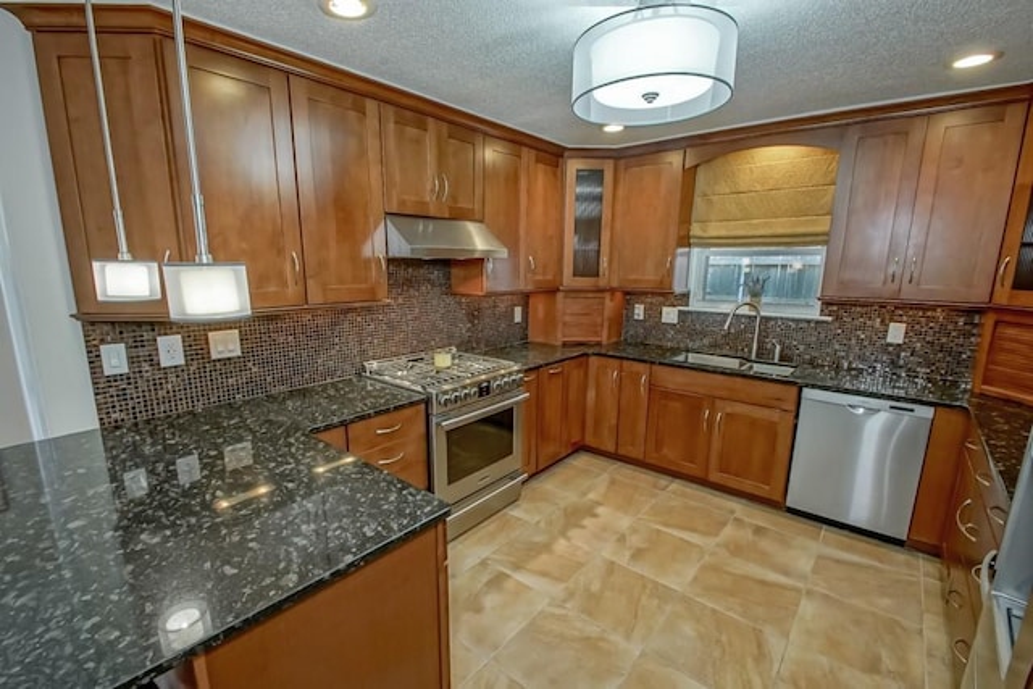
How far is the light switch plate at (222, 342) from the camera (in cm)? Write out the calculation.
Edge pixels: (208, 344), (241, 344)
Real size ≈ 14.8 cm
Apparent size = 241 − 208 = 33 px
Focal length ≈ 450 px
Depth = focal length × real size ÷ apparent size = 450 × 14.8 ÷ 33 = 201.8 cm
